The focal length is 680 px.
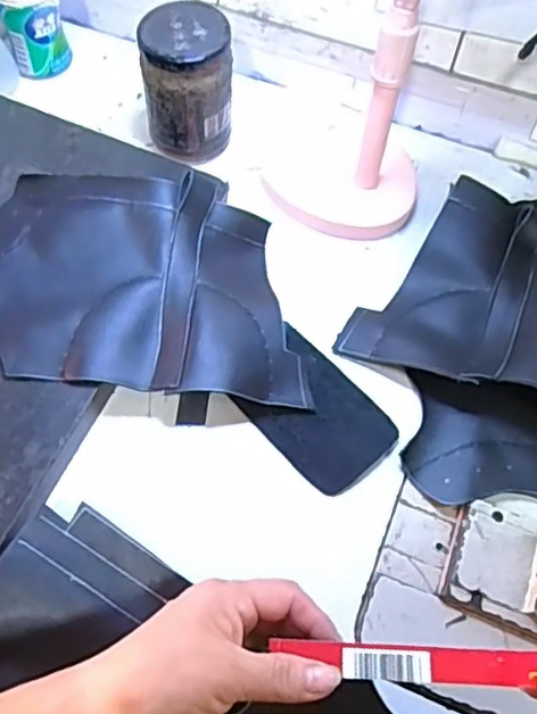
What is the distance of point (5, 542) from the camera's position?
374 mm

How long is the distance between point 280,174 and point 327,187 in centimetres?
3.9

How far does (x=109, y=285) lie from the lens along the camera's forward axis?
459 millimetres

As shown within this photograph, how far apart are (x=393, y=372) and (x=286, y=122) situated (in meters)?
0.24

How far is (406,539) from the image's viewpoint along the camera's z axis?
1.365 ft

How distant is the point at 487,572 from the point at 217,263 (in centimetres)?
26.6

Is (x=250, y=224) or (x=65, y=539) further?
(x=250, y=224)

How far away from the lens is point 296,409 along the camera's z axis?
0.44 m

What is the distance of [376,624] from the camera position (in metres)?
0.39

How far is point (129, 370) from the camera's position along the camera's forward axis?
429mm

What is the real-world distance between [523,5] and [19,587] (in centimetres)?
51.0

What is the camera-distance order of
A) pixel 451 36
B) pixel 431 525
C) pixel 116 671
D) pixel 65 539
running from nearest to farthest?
pixel 116 671, pixel 65 539, pixel 431 525, pixel 451 36

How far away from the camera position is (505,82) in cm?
54.3

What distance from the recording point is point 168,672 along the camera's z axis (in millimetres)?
281

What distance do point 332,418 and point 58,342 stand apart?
0.18 m

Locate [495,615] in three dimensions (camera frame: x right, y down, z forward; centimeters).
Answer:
(12.9, 14.8, 38.8)

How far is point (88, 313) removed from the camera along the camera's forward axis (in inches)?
17.61

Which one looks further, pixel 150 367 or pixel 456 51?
pixel 456 51

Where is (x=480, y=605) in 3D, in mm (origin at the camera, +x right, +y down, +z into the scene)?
(121, 143, 389)

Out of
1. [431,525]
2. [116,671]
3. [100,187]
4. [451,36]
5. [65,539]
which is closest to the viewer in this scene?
[116,671]

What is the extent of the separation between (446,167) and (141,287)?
27.0 cm

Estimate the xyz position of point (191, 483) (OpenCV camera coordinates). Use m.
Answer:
(-0.063, 0.103, 0.544)

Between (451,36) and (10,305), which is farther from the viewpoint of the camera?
(451,36)
